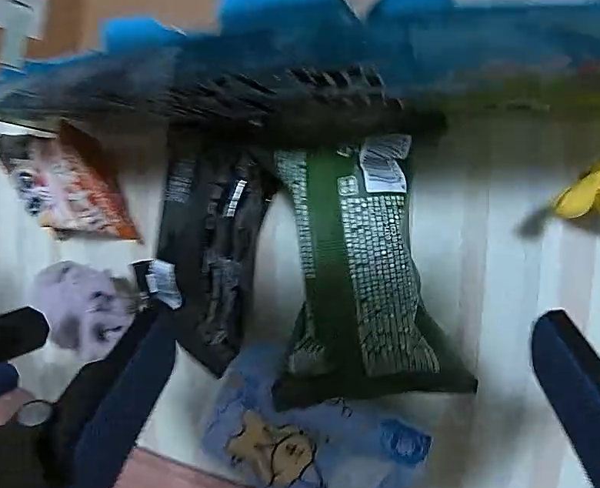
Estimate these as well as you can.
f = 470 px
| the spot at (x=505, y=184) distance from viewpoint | 152 mm |
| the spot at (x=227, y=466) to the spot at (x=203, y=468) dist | 14 mm |
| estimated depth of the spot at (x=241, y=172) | 183 mm |
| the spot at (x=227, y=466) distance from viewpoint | 199 mm |
